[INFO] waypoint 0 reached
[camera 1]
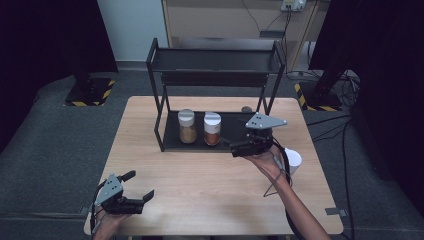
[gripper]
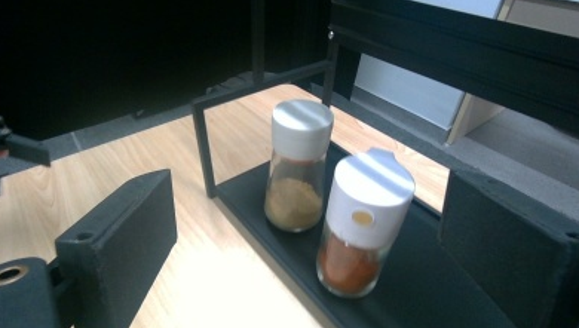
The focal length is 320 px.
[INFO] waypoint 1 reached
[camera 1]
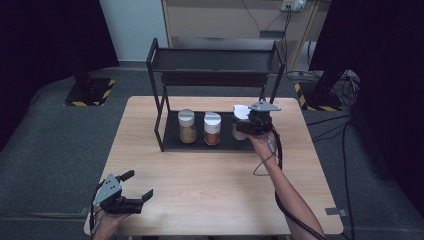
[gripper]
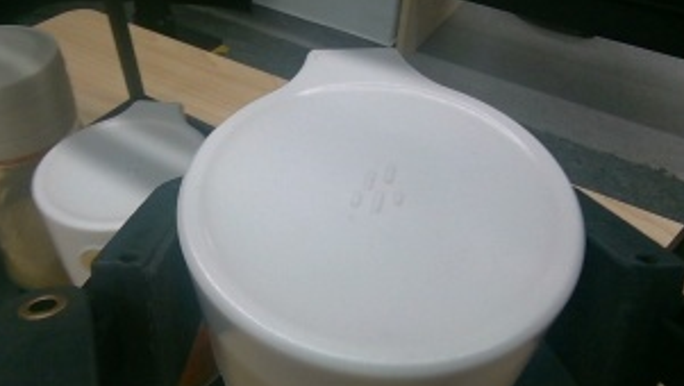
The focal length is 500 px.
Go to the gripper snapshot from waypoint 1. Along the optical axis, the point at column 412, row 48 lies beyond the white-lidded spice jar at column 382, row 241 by 172.9 cm.
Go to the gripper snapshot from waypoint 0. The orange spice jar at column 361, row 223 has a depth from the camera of 25.3 cm.
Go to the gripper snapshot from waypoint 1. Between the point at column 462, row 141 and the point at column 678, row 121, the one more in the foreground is the point at column 462, row 141.
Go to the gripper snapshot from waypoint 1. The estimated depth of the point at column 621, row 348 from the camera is 7.4 cm.
